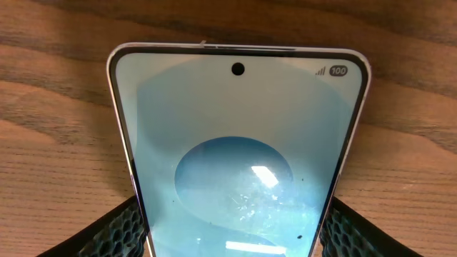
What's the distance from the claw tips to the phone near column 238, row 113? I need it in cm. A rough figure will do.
Estimated at 5 centimetres.
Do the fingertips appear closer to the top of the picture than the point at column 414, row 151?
No.
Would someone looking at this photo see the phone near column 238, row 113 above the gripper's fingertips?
Yes.
